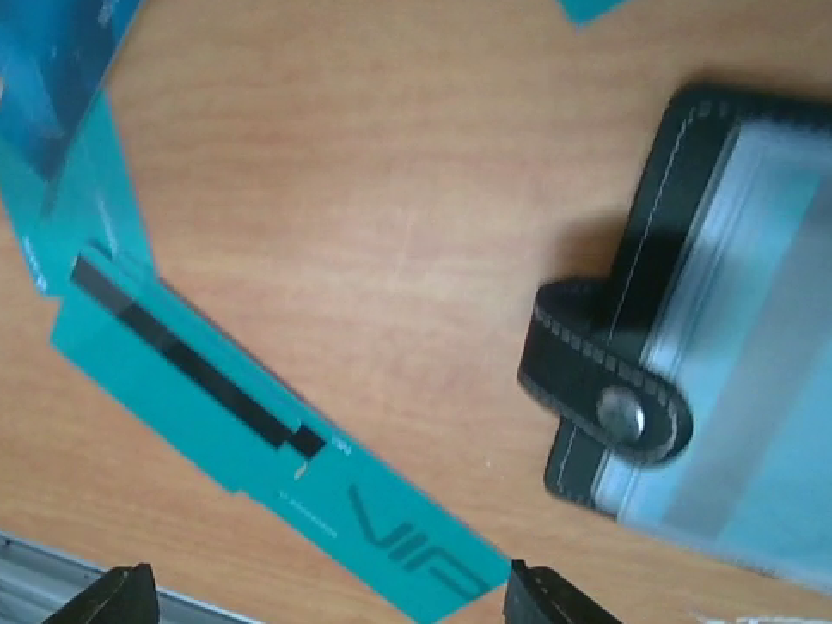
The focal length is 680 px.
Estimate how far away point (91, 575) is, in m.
0.342
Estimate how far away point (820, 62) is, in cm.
10.9
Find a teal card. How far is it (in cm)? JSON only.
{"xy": [81, 210], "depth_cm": 19.7}
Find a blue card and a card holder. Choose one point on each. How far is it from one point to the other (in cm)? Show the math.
Blue card: pixel (128, 330), depth ≈ 21.7 cm
Card holder: pixel (619, 361), depth ≈ 12.2 cm
Offset in the image plane ≈ 11.7 cm
Depth offset = 21.7 - 12.2 = 9.5 cm
Total distance = √(offset in the image plane² + depth offset²) = √(11.7² + 9.5²) = 15.1 cm
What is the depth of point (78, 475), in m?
0.282
